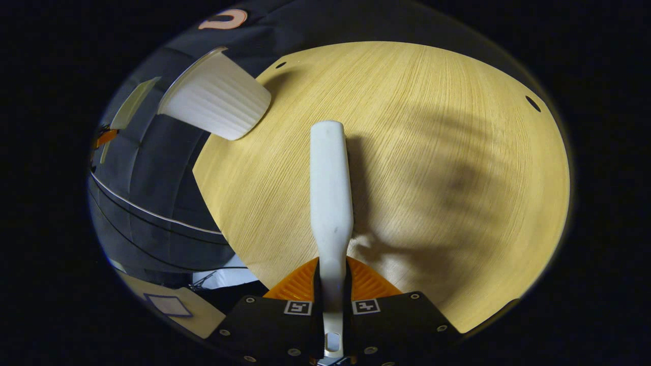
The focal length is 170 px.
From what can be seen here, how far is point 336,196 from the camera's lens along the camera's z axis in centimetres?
11.1

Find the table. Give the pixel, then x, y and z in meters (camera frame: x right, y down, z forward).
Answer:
[432,168], at (0.107, -0.022, 0.139)

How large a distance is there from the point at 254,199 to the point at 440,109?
0.294m

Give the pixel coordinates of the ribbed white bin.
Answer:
[216, 104]

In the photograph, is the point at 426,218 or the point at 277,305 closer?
the point at 277,305

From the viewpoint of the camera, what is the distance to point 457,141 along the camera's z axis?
128 millimetres

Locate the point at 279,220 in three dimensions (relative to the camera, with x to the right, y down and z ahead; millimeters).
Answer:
(-61, 50, 202)

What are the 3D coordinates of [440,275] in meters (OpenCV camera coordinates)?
(0.113, 0.100, 0.110)

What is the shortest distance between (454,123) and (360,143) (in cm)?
12.3

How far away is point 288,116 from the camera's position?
0.236 meters

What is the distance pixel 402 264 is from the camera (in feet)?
0.433

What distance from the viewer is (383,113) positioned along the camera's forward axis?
0.581ft

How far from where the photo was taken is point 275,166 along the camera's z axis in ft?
0.733

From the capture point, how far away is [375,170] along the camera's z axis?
0.165 m

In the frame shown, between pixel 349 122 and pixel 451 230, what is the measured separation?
7.17 inches

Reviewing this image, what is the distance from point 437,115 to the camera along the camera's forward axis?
0.144 meters

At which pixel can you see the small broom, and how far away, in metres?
(331,188), 0.114 metres

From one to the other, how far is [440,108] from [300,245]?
0.261m

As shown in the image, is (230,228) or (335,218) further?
(230,228)
